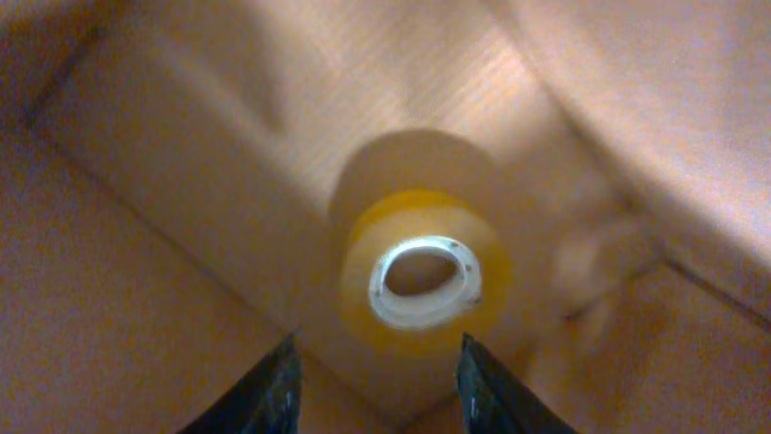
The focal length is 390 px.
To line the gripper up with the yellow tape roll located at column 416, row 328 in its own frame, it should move 1.3 cm to the right and 2.9 cm down.
